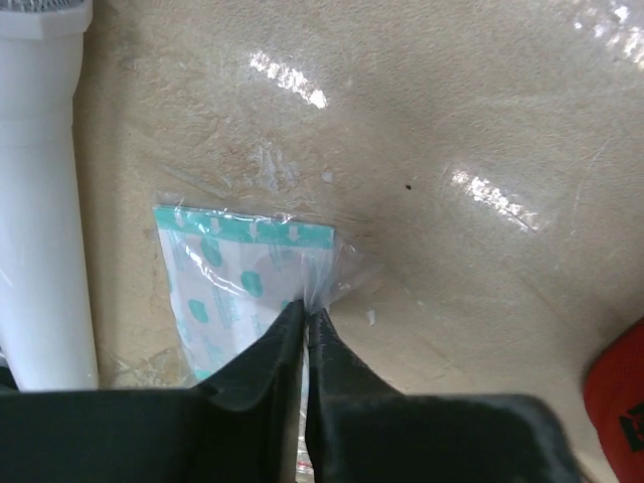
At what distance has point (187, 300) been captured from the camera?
0.161 m

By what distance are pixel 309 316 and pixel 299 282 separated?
17mm

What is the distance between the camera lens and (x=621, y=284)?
122 mm

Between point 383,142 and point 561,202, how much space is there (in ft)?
0.178

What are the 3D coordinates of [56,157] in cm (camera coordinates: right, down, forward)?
(-7.9, -2.5, 11.3)

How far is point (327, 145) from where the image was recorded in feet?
0.386

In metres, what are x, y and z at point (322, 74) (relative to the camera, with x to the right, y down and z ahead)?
(-0.002, -0.047, 0.107)

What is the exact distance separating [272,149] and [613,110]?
9.3 centimetres

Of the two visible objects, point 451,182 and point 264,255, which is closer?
point 451,182

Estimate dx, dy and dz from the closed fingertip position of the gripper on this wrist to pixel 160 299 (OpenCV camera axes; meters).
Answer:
(-0.065, -0.001, 0.021)

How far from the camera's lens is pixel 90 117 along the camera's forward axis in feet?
0.421

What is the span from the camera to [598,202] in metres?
0.110

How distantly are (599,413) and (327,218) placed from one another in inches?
4.41

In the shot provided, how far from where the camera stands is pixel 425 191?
0.391ft

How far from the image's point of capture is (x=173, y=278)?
0.157 m

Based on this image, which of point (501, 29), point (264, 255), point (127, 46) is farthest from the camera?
point (264, 255)

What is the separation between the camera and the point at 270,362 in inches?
3.48

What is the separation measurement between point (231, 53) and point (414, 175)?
6.2cm

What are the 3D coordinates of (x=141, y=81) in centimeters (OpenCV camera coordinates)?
(-5.7, -5.0, 11.8)

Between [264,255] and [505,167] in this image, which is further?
[264,255]

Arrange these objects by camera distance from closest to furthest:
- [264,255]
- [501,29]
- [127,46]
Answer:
[501,29] → [127,46] → [264,255]

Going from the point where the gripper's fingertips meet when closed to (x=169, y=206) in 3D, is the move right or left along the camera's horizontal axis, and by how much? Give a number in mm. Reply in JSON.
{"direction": "left", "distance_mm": 49}

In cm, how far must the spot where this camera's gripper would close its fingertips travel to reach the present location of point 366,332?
2.6

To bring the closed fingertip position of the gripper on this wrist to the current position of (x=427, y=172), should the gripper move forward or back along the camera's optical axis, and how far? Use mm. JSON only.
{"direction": "back", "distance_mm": 32}

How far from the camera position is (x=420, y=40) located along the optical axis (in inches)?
3.86
